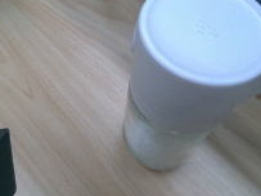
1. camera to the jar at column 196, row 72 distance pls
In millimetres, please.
Depth: 122 mm.
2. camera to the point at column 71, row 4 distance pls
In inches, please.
About 12.5 in from the camera.
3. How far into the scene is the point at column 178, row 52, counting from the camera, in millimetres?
127 mm or so.
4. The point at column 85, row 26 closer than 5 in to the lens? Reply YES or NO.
NO.
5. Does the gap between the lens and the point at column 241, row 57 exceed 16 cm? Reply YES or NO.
NO.
